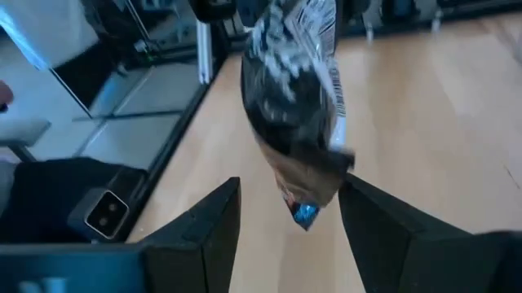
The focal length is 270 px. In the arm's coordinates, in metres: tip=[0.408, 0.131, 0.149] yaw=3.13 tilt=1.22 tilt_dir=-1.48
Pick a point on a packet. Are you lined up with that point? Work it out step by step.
Packet: at (290, 84)
Going straight down, the gripper lands at: (285, 191)
Error right in the image ≈ 0.010 m
Error up in the image ≈ 0.000 m
Image right, in the arm's axes = (cos(yaw), sin(yaw)) = (cos(3.13), sin(3.13)) = (-1.000, 0.012)
Image up, in the arm's axes = (-sin(yaw), cos(yaw)) = (-0.012, -1.000)
Move = error right × image right + error up × image up = 0.010 × (-1.000, 0.012) + 0.000 × (-0.012, -1.000) = (-0.010, 0.000) m
New position = tip + move = (0.408, 0.131) + (-0.010, 0.000) = (0.398, 0.131) m
Length of the move = √((-0.010)² + 0.000²) = 0.010 m
Lined up (within 0.02 m)? 0.010 < 0.02, so yes
